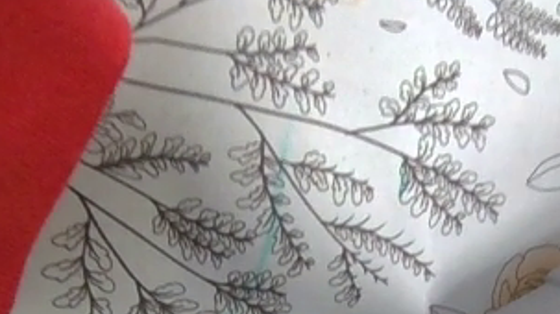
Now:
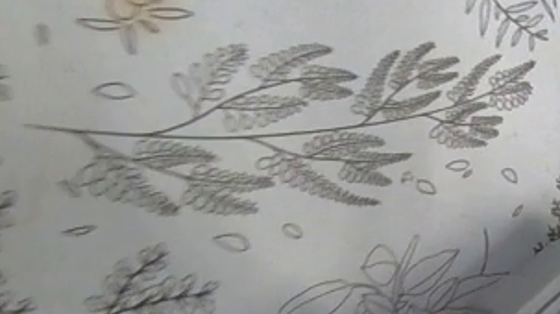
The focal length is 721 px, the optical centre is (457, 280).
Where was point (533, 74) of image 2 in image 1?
out of view
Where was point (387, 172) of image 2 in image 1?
out of view
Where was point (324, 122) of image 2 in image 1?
out of view
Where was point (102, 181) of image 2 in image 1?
out of view
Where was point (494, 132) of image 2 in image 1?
out of view
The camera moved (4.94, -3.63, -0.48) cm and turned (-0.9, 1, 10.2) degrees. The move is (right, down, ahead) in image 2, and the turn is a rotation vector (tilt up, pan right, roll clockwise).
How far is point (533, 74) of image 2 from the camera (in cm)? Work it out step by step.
Match in image 1: out of view, so can't triangulate
Estimated depth ≈ 18.1 cm
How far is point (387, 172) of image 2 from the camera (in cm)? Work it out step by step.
Match in image 1: out of view, so can't triangulate
Estimated depth ≈ 16.6 cm
